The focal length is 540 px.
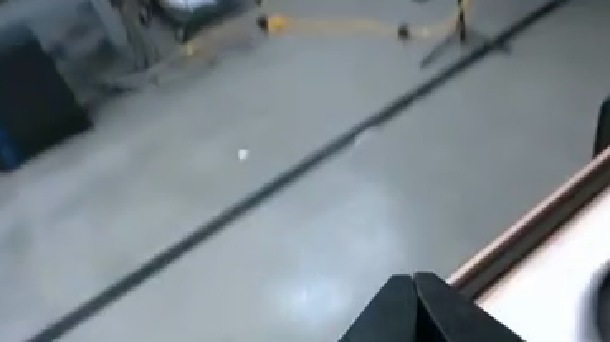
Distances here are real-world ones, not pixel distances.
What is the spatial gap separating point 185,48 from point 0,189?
1157 millimetres

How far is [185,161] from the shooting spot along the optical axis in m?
2.268

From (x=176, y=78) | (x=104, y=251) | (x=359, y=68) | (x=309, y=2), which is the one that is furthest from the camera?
(x=309, y=2)

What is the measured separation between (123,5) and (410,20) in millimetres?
1524

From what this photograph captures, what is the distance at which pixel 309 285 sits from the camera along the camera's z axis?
1.623m

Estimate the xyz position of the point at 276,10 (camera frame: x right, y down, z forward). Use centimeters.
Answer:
(-15.3, -92.3, 317.8)

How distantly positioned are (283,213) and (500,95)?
3.261ft

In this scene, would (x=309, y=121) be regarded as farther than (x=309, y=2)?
No

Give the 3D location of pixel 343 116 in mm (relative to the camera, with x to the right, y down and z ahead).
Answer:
(164, -225, 2244)

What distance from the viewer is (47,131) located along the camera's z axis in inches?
100.27

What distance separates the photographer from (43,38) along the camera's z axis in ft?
9.219

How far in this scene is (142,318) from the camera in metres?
1.689

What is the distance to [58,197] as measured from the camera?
228.1 cm

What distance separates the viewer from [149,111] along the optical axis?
8.658 feet

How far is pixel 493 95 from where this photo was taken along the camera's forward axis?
211.1 centimetres

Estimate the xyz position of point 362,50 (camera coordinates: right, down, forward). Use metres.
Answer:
(0.286, -0.580, 2.607)

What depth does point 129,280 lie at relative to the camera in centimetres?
182.5

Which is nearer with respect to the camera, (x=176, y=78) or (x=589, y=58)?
(x=589, y=58)

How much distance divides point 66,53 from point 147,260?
1.478m

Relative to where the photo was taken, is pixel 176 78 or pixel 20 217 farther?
pixel 176 78

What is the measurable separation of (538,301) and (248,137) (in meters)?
1.897

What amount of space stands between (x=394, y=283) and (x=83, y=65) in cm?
306.8

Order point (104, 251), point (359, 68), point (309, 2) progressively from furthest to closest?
point (309, 2) > point (359, 68) > point (104, 251)
